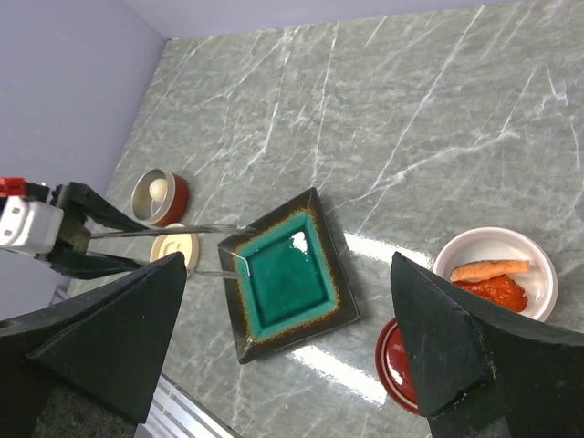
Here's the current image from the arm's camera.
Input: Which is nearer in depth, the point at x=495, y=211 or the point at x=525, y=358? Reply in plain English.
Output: I'd say the point at x=525, y=358.
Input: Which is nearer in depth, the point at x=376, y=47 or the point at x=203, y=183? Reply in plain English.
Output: I'd say the point at x=376, y=47.
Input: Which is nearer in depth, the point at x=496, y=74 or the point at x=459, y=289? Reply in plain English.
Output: I'd say the point at x=459, y=289.
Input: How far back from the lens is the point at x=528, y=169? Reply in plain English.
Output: 42.3 cm, roughly.
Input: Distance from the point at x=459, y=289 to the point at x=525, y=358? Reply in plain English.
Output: Best guess: 4.3 cm.
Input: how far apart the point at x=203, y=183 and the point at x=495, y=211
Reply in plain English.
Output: ~52.2 cm
